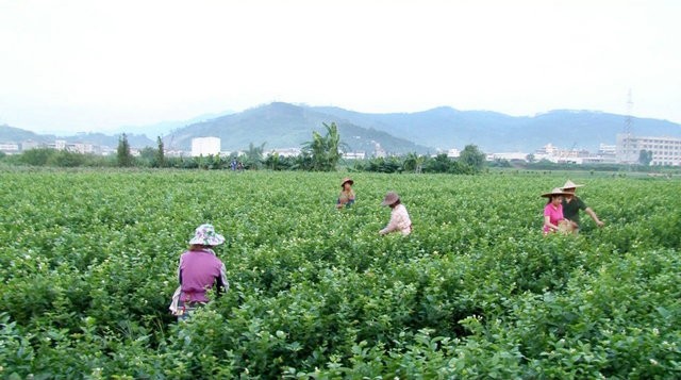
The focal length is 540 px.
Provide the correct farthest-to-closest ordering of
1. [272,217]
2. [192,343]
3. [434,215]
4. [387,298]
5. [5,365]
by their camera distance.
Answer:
[434,215] → [272,217] → [387,298] → [192,343] → [5,365]

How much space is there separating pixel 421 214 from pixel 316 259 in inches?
244

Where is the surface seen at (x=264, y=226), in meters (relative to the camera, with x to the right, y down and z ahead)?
(-1.28, 0.61, 9.19)

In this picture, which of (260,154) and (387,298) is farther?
(260,154)

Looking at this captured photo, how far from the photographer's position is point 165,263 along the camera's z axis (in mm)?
6215

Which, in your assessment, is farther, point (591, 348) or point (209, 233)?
point (209, 233)

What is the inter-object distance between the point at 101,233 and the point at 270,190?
37.7 feet

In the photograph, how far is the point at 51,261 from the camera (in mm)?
6719

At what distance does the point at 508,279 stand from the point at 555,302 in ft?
5.42

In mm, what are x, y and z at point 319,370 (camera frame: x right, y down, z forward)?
(-123, 1074, 3230)

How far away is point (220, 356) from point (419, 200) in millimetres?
13369

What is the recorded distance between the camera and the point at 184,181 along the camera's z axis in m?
26.1

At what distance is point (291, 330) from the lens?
411 centimetres

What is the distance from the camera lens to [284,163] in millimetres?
52344

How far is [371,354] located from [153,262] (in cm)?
371

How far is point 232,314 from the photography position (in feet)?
14.6

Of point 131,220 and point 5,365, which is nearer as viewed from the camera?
point 5,365

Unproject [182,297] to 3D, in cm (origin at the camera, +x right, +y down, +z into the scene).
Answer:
(-150, 102, 518)

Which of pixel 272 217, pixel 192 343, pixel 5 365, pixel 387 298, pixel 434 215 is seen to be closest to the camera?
pixel 5 365

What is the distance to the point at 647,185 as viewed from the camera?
27828 mm

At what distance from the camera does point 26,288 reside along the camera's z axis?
492 cm

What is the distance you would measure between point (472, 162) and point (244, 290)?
228 feet

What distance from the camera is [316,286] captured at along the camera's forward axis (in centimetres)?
520
